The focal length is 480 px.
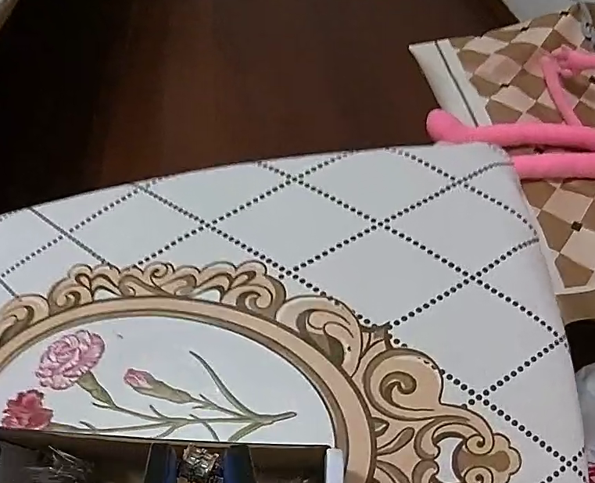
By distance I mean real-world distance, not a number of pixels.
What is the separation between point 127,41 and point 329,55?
588 mm

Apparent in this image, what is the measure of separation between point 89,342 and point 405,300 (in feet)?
0.621

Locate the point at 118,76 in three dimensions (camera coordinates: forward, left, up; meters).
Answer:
(1.158, 0.442, 0.449)

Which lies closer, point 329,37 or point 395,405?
point 395,405

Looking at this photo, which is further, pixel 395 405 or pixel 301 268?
pixel 301 268

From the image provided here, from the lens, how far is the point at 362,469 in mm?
218

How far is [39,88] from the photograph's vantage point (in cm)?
120.0

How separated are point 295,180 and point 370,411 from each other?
154mm

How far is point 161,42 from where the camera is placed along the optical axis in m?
1.215

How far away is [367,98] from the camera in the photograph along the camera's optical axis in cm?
99.7

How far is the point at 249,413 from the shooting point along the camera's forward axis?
23.9cm

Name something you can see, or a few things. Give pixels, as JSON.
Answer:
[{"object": "silver chain", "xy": [198, 463]}]

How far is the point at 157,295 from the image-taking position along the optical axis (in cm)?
28.2

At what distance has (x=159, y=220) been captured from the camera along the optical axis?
313 millimetres

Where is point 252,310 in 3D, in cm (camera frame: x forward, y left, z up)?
(27.0, 2.6, -3.9)

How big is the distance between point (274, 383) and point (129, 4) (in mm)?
1516

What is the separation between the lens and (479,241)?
278 millimetres

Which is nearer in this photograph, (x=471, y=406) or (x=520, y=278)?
(x=471, y=406)
